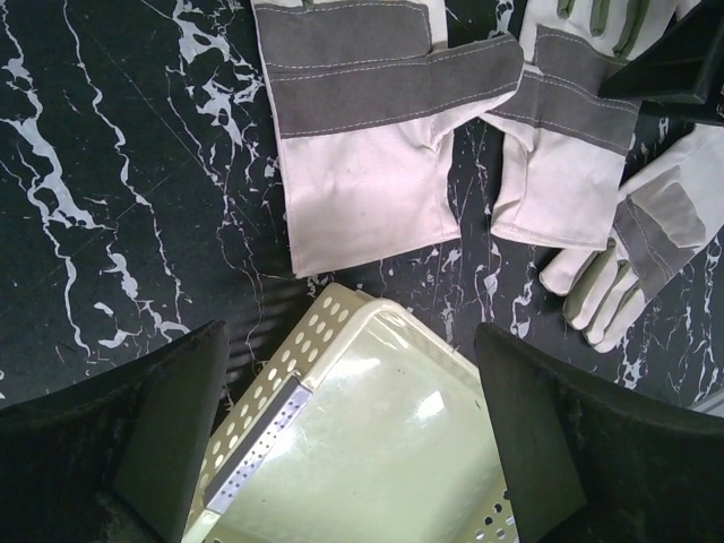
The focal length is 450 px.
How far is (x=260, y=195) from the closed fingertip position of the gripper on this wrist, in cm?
16.2

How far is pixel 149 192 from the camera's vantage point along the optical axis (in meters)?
0.259

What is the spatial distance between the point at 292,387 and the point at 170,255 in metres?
0.113

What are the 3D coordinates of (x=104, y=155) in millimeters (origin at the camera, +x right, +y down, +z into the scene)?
(-139, -67, 245)

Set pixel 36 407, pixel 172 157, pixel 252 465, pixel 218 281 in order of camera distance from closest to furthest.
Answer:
pixel 36 407, pixel 252 465, pixel 172 157, pixel 218 281

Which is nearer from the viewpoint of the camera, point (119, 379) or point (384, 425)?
point (119, 379)

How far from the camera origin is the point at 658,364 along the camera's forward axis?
50.0cm

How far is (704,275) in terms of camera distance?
19.53 inches

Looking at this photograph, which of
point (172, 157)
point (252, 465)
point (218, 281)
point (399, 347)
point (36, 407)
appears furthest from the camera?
point (399, 347)

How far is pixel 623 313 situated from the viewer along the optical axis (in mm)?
434

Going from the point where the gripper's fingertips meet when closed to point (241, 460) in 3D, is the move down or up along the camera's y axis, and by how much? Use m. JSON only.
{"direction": "down", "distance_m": 0.077}

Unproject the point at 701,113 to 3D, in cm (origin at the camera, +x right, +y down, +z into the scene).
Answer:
(27.3, -12.7, 34.3)

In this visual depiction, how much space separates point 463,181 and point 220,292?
0.650 ft

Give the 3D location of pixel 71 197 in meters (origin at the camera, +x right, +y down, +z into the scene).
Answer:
(-0.156, -0.043, 0.243)

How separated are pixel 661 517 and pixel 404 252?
0.278 m

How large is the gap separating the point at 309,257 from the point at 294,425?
0.127 m

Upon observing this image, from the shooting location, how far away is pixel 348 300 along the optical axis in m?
0.273

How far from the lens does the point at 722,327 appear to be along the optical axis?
0.536 metres

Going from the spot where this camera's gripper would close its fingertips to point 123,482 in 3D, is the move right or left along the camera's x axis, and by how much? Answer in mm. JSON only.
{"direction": "left", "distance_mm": 43}

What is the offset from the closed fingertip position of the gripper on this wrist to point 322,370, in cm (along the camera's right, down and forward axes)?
(-1.5, 3.1, 8.5)

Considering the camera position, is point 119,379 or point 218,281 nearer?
point 119,379

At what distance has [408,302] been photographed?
34.7cm

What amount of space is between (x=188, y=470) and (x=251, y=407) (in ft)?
0.566

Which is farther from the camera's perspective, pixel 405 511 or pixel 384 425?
pixel 405 511

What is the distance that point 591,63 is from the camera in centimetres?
34.6

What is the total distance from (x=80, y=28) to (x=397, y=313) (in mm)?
225

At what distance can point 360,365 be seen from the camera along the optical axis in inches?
13.25
